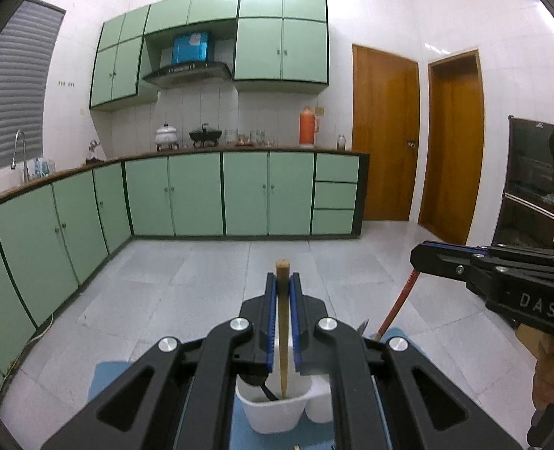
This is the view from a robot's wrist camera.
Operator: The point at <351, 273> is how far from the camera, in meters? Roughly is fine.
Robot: 1.50 m
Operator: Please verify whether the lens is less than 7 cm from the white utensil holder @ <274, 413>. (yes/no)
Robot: no
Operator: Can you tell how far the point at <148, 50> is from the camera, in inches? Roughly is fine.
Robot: 59 in
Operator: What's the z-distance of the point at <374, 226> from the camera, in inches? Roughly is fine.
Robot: 93 in
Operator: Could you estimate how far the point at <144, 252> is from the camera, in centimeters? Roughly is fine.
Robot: 170 cm
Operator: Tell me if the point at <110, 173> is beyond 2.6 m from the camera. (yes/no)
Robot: no
